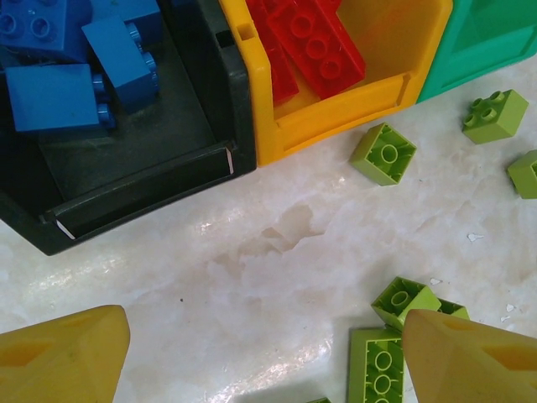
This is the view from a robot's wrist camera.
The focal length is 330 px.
**Question:** The black plastic bin at (200, 129) or the green container at (502, 23): which is farther from the fingertips of the gripper?
**Answer:** the green container

**Question:** The black plastic bin at (200, 129) stays where it is. Does the orange-yellow bin at (396, 34) need to be moved left or right to reach it?
**Answer:** left

**Question:** Quick one: in the image, is the black plastic bin at (200, 129) down or up from the orange-yellow bin at (396, 34)?
**Answer:** down

